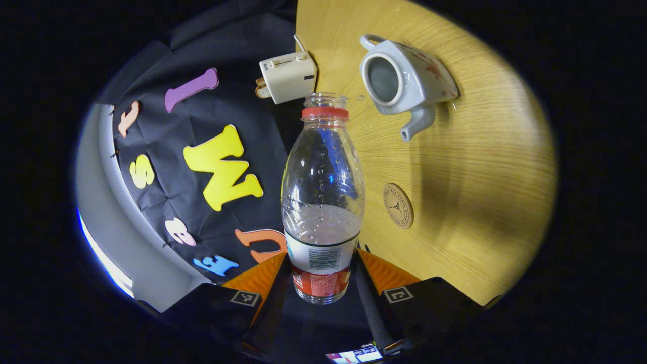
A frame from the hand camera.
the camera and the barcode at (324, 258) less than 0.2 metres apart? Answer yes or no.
yes
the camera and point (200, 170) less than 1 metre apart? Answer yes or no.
yes
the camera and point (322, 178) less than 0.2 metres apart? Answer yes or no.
yes
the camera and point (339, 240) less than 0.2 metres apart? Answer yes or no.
yes
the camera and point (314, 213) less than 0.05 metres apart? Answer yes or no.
no
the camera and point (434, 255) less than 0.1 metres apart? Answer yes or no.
no
